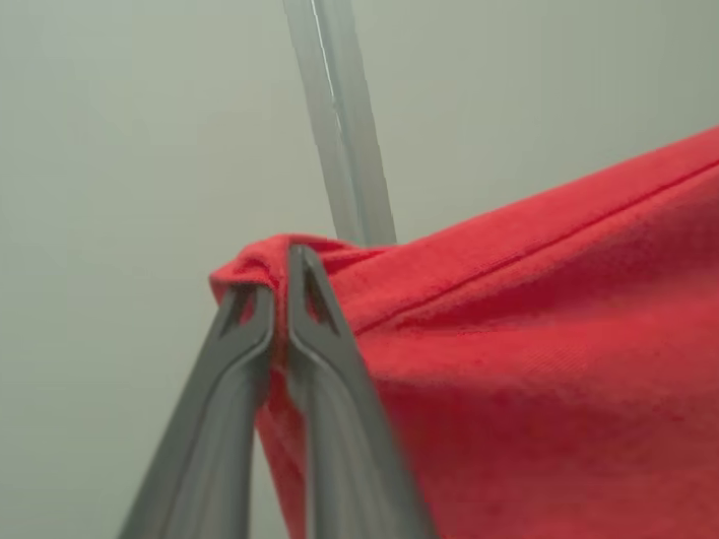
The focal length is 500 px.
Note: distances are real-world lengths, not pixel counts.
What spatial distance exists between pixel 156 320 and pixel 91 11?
32.7 centimetres

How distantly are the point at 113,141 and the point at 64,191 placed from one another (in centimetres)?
7.2

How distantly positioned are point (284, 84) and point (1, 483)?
20.46 inches

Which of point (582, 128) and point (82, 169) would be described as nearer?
point (82, 169)

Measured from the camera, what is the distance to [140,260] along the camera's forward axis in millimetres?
495

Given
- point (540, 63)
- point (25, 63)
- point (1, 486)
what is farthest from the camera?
point (540, 63)

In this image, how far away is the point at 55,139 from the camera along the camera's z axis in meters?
0.446

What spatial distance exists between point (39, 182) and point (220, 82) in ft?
0.713

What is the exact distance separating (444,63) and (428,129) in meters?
0.073

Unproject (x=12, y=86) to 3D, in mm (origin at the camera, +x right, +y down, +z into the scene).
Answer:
(-340, -181, 421)

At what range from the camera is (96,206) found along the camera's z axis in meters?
0.472

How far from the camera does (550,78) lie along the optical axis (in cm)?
59.2

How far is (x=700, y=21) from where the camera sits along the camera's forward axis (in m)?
0.632

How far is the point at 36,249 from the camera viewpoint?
1.492 ft

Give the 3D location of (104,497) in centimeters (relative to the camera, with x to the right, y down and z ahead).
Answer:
(-27.8, 25.5, 51.6)

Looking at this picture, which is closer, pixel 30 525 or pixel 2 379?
pixel 2 379

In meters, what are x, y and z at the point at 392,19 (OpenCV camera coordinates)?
(0.037, -0.268, 0.525)

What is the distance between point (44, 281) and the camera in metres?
0.461

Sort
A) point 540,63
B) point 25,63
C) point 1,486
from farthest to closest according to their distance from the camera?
1. point 540,63
2. point 1,486
3. point 25,63

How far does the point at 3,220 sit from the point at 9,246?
0.027 meters

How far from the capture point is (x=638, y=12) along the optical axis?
604mm

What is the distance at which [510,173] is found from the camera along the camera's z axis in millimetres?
600

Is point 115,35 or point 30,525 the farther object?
point 30,525
